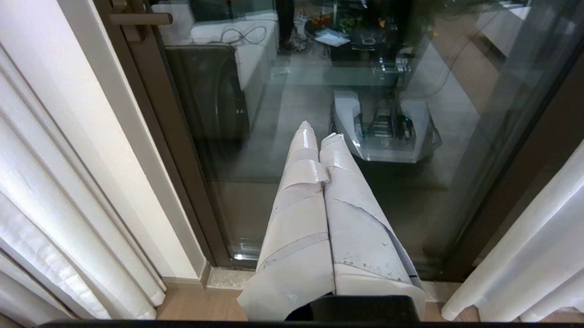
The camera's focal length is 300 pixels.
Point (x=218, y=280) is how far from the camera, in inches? 45.7 inches
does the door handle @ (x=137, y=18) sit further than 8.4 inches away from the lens Yes
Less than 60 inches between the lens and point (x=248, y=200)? Yes
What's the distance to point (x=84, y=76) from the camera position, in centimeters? 48.2 centimeters
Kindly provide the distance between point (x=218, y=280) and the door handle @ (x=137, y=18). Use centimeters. 96.7 centimeters
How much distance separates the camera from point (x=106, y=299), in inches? 31.9 inches
